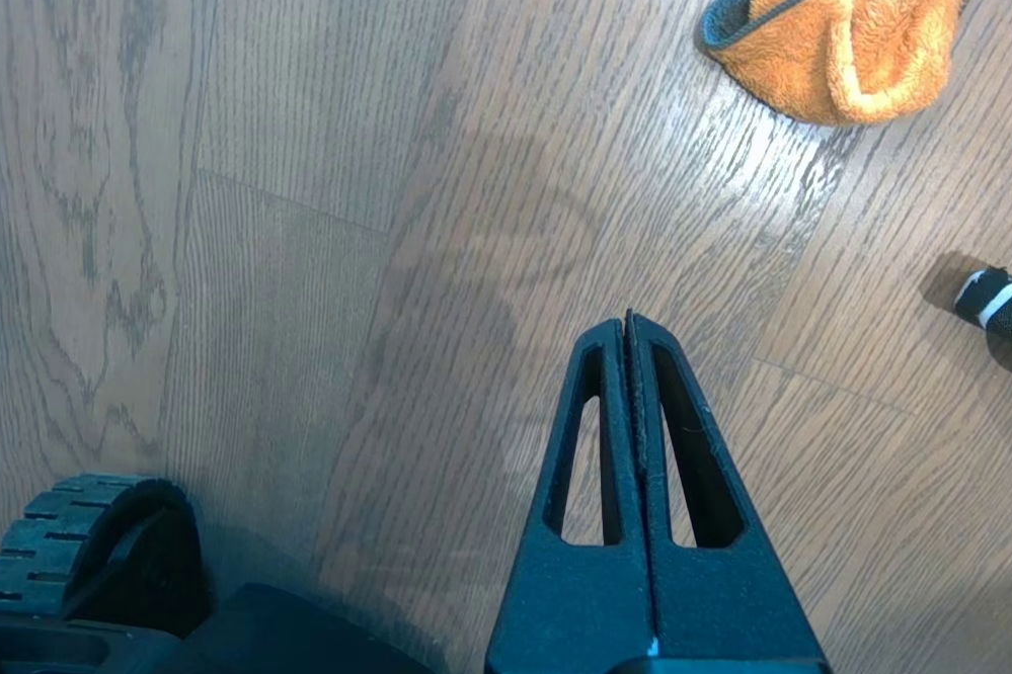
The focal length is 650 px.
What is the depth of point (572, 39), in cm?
37.2
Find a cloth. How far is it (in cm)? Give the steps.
Location: (832, 53)
Edges: (716, 62), (950, 62)
Span in the image = 950 - 716 = 234 px
Physical span: about 11.8 cm
Depth = focal length * physical span / span in the image = 650 * 11.8 / 234 = 32.8 cm
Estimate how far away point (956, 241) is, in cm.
40.4
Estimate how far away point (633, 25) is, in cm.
36.8
